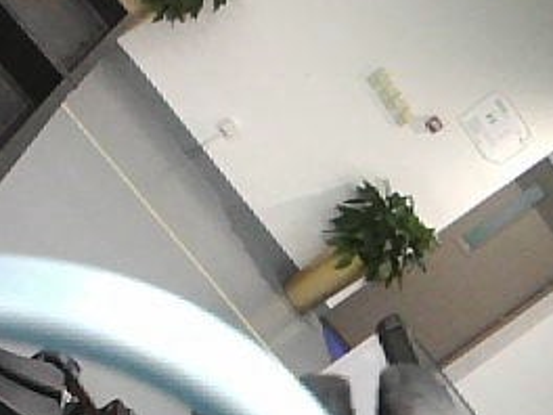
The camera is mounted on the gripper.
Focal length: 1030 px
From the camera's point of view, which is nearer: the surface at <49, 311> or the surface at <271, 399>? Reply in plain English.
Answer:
Between the surface at <271, 399> and the surface at <49, 311>, the nearer to the camera turns out to be the surface at <49, 311>.
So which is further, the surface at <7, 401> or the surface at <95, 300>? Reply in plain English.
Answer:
Of the pair the surface at <7, 401> and the surface at <95, 300>, the one farther out is the surface at <7, 401>.
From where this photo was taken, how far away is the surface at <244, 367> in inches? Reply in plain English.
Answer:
The z-distance from the camera to the surface at <244, 367> is 3.5 inches.
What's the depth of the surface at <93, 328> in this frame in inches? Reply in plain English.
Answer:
The z-distance from the camera to the surface at <93, 328> is 3.0 inches.
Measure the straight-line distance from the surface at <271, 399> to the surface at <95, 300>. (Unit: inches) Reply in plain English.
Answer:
A string stretched from the surface at <271, 399> to the surface at <95, 300> would measure 1.0 inches.
